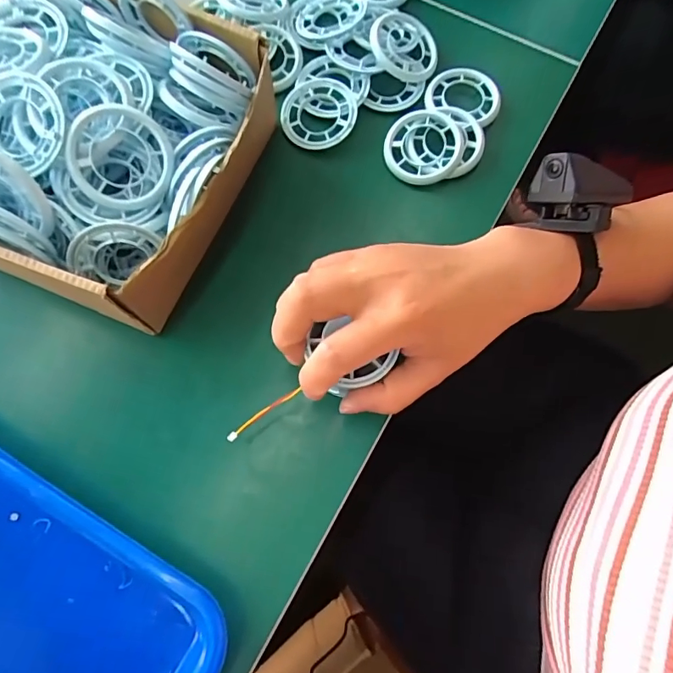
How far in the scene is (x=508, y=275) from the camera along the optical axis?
10.74 inches

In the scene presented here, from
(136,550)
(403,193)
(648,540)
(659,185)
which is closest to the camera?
(648,540)

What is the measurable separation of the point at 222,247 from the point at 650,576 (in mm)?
317

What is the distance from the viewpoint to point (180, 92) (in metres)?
0.30

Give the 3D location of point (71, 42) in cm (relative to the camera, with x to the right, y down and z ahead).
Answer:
(-17.4, -19.2, 31.2)

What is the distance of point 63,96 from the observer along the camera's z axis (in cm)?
28.4

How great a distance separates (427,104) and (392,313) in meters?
0.22

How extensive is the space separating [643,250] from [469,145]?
0.15 metres

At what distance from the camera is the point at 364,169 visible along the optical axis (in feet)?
1.16

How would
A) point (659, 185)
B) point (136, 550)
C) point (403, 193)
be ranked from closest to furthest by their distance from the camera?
point (136, 550)
point (403, 193)
point (659, 185)

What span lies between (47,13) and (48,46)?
0.02 m

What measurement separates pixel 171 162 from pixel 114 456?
0.19 metres

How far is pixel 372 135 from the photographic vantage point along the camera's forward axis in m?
0.36

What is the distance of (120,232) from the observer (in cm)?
27.2

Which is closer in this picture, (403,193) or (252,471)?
(252,471)

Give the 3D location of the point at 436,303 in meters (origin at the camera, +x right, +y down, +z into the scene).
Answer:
(0.051, -0.017, 0.244)

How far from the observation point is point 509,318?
27.8 centimetres

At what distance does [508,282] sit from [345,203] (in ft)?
0.47

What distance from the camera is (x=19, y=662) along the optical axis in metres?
0.27

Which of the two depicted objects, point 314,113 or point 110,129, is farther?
point 314,113

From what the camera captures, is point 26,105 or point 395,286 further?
point 26,105

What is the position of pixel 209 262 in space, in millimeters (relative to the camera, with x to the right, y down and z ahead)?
(-94, -55, 350)

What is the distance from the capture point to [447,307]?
0.818 ft
